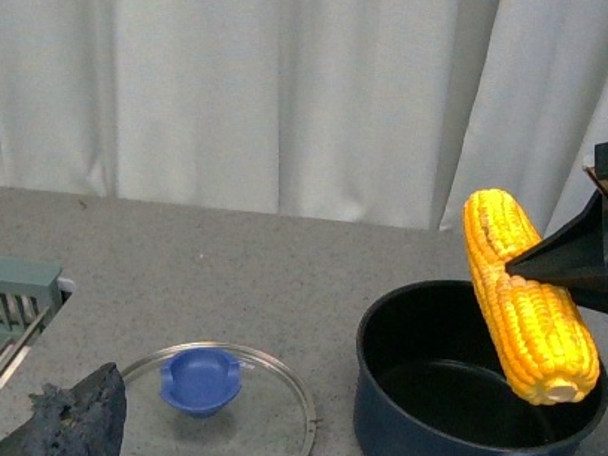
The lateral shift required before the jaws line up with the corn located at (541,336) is 0.109 metres to the right.
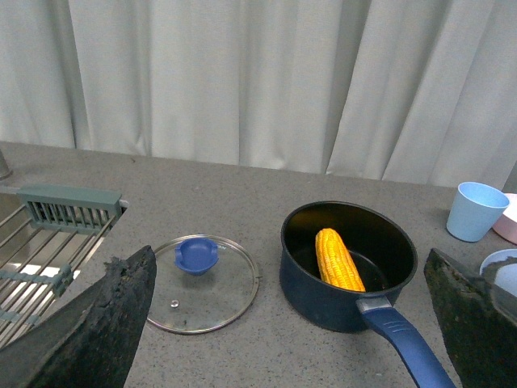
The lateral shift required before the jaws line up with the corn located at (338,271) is 0.091 metres to the right.
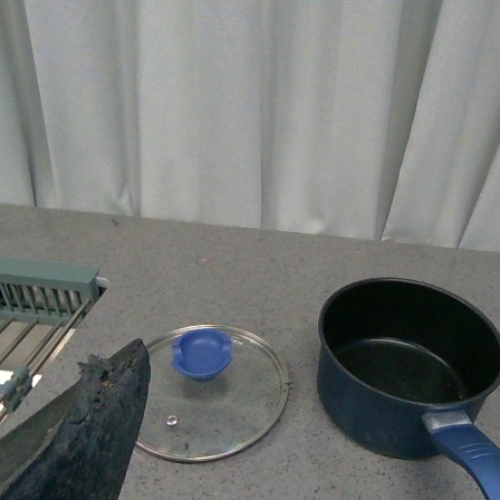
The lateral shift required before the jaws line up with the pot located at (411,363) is 0.123 metres to the right.
